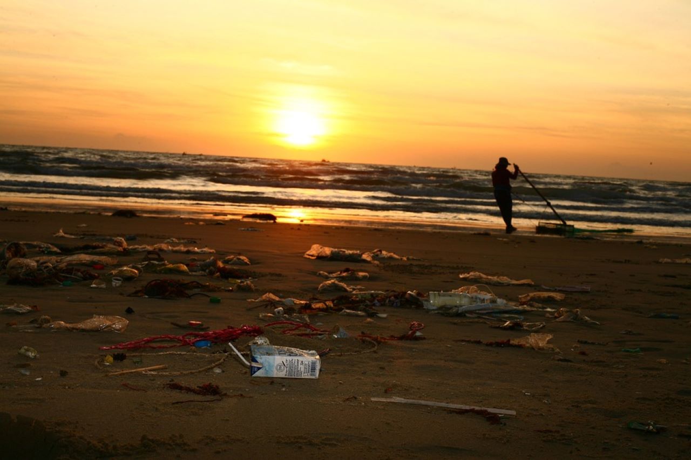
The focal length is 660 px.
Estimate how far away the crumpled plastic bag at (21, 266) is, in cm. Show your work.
Opposite edges: (5, 269), (37, 264)
Real size: about 37.0 cm
Apparent size = sqrt((37 - 5)^2 + (269 - 264)^2) = 32 px
Depth = focal length * real size / apparent size = 660 * 37.0 / 32 = 763.1 cm
